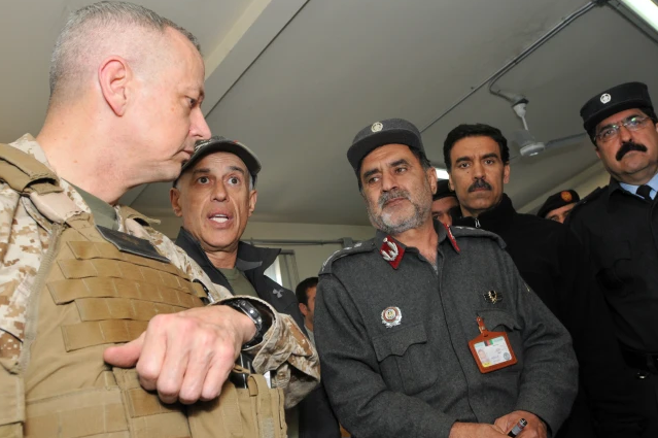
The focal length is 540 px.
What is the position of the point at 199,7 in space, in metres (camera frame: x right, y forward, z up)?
(-0.89, 3.72, 1.45)

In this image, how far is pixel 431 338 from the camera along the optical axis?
1798 mm

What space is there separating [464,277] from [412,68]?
3463 mm

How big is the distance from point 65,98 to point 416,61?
410cm

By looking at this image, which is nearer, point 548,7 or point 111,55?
point 111,55

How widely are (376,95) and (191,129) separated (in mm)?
4106

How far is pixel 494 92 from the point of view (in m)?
5.74

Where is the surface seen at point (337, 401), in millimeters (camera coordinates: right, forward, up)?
(28, 1762, -599)

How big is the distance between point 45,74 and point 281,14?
69.7 inches

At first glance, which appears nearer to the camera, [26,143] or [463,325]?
[26,143]

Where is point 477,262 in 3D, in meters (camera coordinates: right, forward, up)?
(0.55, 1.98, -0.16)

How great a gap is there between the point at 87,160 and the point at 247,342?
1.70ft

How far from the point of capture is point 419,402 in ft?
5.44

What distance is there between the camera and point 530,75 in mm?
5647

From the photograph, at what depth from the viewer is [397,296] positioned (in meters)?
1.89

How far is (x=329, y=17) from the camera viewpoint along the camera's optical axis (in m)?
4.11

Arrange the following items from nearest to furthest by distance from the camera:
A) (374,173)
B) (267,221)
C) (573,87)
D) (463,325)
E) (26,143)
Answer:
(26,143), (463,325), (374,173), (573,87), (267,221)

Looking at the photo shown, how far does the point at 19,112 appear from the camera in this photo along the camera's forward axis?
439 centimetres

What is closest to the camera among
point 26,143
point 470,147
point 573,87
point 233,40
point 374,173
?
point 26,143

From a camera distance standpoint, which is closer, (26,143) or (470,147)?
(26,143)

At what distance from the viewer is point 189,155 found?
4.41 ft

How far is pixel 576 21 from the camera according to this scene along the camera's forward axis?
4.95 m

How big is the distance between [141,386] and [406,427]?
3.12 feet
